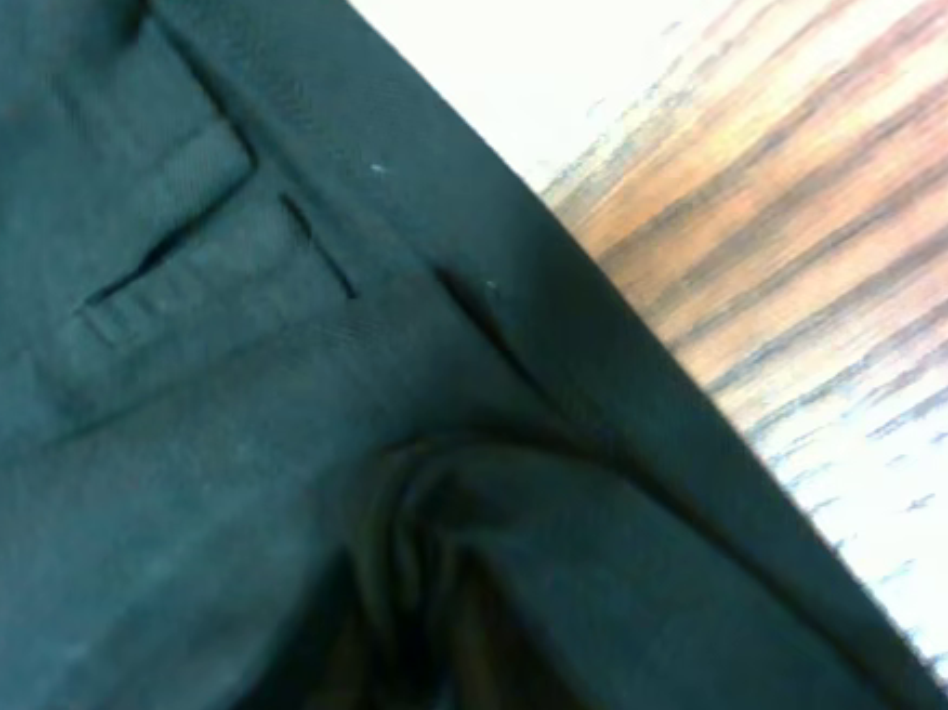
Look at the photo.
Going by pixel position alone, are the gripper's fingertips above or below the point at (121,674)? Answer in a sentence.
The gripper's fingertips appear above the point at (121,674) in the photo.

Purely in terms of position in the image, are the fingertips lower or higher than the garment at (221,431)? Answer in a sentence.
In the image, the fingertips appear lower than the garment at (221,431).

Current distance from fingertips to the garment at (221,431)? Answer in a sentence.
Right now, the garment is 5.2 cm from the gripper tips.

